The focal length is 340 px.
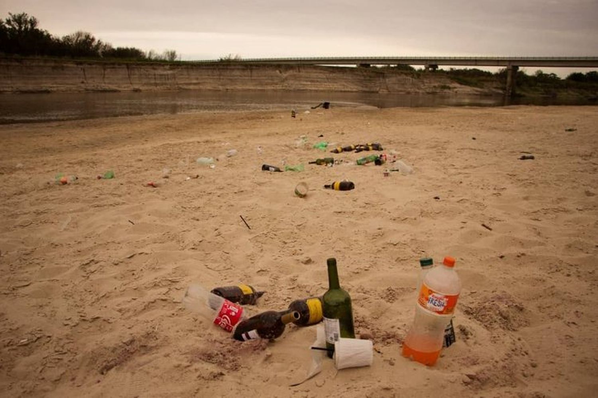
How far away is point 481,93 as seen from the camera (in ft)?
156

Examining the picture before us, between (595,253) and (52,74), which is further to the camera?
(52,74)

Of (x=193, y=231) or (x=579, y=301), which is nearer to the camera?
(x=579, y=301)

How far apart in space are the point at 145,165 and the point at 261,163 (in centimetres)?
211

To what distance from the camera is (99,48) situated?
49.2 meters

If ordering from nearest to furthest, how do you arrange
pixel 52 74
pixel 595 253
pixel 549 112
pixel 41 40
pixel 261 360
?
pixel 261 360 → pixel 595 253 → pixel 549 112 → pixel 52 74 → pixel 41 40

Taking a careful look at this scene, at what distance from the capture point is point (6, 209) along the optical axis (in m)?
4.25

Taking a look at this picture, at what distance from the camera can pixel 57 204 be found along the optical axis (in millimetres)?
4367

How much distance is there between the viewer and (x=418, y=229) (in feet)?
11.4

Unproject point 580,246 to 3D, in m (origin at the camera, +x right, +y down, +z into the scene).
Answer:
(2.47, 0.42, 3.01)

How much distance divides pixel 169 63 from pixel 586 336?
4548cm

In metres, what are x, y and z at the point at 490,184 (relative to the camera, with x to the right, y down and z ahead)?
(2.59, -0.19, 4.62)

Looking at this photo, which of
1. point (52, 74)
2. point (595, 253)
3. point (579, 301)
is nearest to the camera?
point (579, 301)

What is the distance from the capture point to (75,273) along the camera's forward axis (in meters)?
2.92

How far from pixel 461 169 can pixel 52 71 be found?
1565 inches

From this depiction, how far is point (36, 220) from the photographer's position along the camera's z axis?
392 centimetres

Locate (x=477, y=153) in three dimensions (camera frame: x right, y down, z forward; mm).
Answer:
(3285, -828, 6293)

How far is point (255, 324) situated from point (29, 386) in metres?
1.24

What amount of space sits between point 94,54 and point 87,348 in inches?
2241

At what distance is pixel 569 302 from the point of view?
2346 mm

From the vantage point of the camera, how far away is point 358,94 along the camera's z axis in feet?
129

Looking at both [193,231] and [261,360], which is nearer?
[261,360]

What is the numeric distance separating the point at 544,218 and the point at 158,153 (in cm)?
664
